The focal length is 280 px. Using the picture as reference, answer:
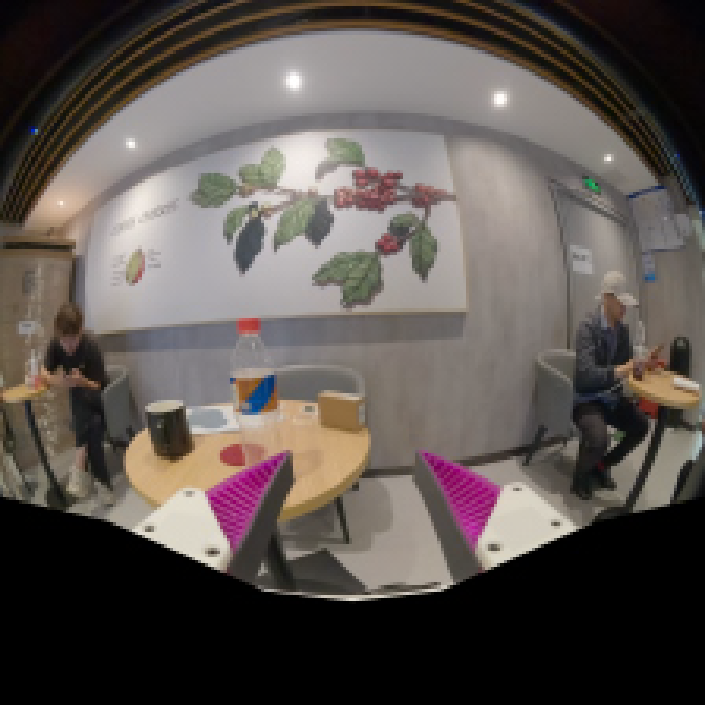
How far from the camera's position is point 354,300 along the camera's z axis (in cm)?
149.6

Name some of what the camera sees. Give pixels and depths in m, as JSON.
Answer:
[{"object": "plastic bottle", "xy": [259, 391], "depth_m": 0.328}, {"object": "round wooden table", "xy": [319, 464], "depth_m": 0.444}, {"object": "dark cup", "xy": [168, 426], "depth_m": 0.412}, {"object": "cardboard box", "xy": [338, 410], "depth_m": 0.604}]

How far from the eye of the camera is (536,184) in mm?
1418

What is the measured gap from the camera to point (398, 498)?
4.640 feet

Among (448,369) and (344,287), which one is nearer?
(344,287)

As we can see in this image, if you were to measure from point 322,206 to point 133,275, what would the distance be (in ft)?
4.73

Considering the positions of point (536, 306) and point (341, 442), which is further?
point (536, 306)

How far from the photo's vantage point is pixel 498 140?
1361 millimetres

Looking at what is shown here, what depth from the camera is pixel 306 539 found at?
1083 mm

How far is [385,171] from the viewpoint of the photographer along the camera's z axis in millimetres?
1381

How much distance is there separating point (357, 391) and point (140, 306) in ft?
5.30

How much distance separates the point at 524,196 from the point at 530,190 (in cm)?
11.3

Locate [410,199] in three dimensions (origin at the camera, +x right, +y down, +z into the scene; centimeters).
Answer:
(33.8, -88.4, 141.0)

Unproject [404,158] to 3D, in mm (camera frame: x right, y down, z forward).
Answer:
(317, -1184, 1367)

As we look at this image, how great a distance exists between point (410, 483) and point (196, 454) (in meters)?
1.44

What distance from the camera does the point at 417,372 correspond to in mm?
1599

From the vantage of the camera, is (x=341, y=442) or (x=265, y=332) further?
(x=265, y=332)

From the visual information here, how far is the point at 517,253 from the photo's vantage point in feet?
4.93
